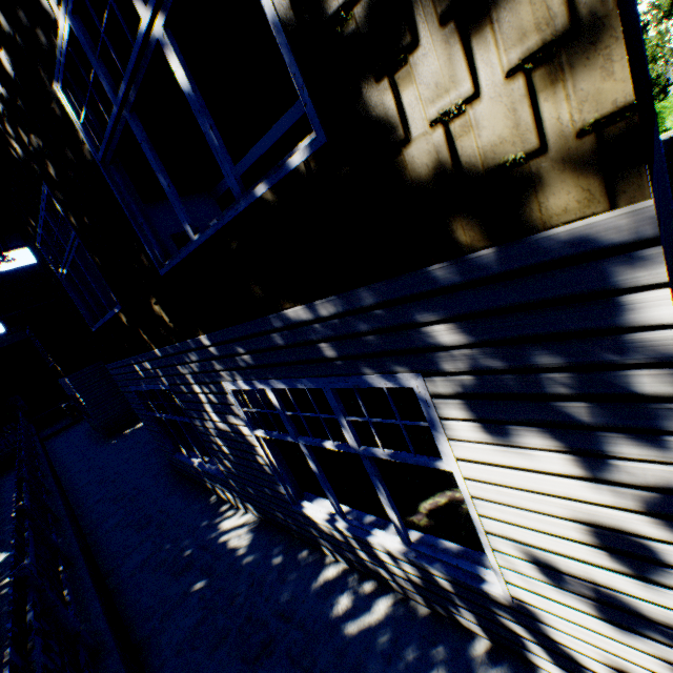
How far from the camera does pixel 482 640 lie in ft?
10.3

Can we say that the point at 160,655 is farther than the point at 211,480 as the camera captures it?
No

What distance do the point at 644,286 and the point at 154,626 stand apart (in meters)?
6.83

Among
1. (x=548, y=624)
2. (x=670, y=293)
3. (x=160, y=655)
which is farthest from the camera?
(x=160, y=655)

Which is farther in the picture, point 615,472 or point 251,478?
point 251,478

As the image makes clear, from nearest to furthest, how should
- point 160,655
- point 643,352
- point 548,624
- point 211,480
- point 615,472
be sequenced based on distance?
point 643,352 → point 615,472 → point 548,624 → point 160,655 → point 211,480

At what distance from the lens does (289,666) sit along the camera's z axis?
362 centimetres

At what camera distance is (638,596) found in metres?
1.89

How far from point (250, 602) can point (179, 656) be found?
99cm

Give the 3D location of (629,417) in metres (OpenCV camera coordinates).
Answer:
(1.31, 0.36, 1.50)

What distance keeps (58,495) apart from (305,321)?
402 inches

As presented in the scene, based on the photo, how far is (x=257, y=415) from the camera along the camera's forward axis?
4.08 metres

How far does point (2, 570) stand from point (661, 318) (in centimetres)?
1333

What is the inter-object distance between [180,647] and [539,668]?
4.25 m

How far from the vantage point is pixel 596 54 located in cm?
107

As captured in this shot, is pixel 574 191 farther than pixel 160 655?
No

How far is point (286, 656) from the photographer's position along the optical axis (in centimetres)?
373

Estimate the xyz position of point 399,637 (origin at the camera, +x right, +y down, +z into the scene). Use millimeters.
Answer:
(640, 3079, 3439)

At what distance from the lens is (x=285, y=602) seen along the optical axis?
435 cm

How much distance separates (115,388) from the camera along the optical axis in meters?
16.9

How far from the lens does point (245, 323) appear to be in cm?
321

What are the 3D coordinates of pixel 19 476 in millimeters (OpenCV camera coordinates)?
(-6393, 2831, 6785)

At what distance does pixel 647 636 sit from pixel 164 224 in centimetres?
1146
